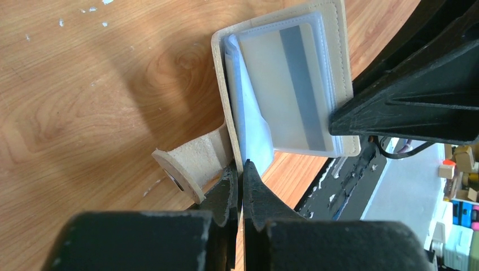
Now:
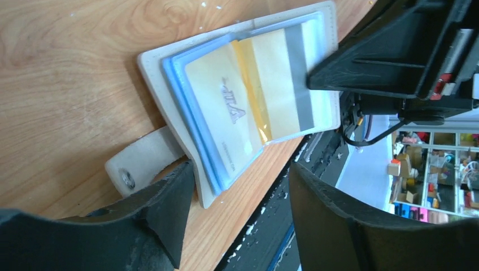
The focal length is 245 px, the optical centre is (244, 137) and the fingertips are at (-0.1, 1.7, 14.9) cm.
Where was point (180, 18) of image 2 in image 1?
[192, 64]
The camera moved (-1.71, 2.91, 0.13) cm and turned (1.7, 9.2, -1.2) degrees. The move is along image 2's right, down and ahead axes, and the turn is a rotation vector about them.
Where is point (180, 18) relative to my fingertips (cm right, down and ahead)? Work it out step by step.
In image 1: (192, 64)
Lens distortion: small
Corrected for the turn = (192, 64) rotated by (-1.7, -9.2, 1.2) degrees = (151, 67)
Shift in y = 67 - 18 = 49 px
Pixels from centre = 67 - 137 = -70 px
Depth = (focal length · move down - pixels from centre · move ahead) / shift = (245 · 2.91 - (-70) · 0.13) / 49 = (712.95 - (-9.1)) / 49 = 722.05 / 49 = 14.7 cm
Right of the camera = (x - centre x) · depth / focal length = (180 - 244) · 14.7 / 245 = -3.8 cm
Down from the camera = (y - centre y) · depth / focal length = (18 - 137) · 14.7 / 245 = -7.1 cm
Offset = (right, down, depth) - fingertips = (-3.8, -7.1, 14.7) - (-0.1, 1.7, 14.9) = (-3.7, -8.8, -0.2) cm
Between the fingers? no
